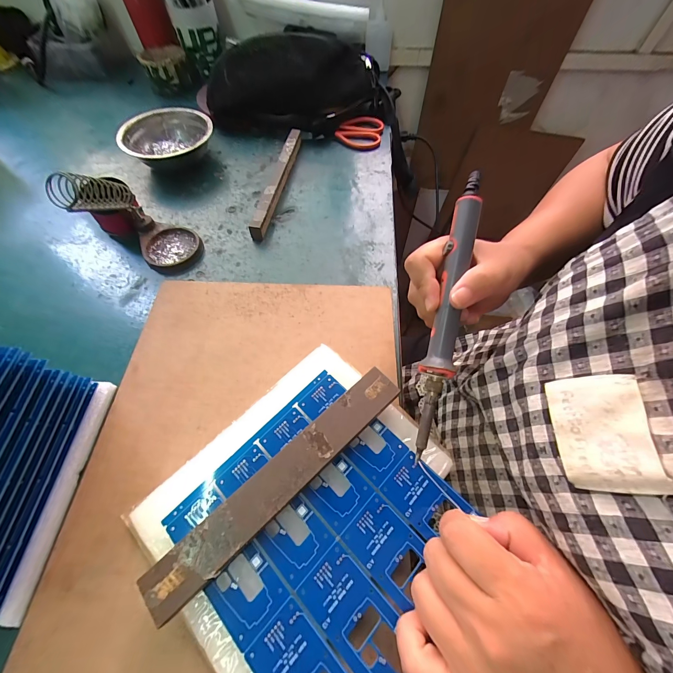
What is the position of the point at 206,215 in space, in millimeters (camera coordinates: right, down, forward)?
(-175, -164, 396)

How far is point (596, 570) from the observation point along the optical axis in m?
0.142

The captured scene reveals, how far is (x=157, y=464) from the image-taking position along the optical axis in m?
0.247

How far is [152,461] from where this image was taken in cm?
24.8

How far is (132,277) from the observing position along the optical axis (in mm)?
342

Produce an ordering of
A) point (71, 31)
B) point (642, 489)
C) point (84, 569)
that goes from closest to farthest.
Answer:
point (642, 489), point (84, 569), point (71, 31)

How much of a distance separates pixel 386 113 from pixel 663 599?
1.966ft

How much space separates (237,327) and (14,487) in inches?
7.79

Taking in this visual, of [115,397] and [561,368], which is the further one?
[115,397]

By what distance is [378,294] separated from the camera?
333 mm

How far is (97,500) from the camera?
0.233 metres

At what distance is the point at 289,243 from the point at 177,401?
0.734 ft

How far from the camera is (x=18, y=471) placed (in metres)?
0.209

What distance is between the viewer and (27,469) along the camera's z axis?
216 mm

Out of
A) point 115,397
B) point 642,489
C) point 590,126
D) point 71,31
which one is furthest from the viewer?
point 590,126

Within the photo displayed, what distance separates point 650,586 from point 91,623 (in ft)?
1.054

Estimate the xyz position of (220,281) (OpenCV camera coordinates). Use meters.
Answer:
(-0.137, -0.065, 0.344)

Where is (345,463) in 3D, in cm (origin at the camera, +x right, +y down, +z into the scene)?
(0.7, 9.8, 22.6)

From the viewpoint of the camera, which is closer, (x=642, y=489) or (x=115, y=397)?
(x=642, y=489)

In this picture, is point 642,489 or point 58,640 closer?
point 642,489

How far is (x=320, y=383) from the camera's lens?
0.257 m

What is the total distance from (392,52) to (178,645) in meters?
0.805

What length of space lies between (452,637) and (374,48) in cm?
76.2
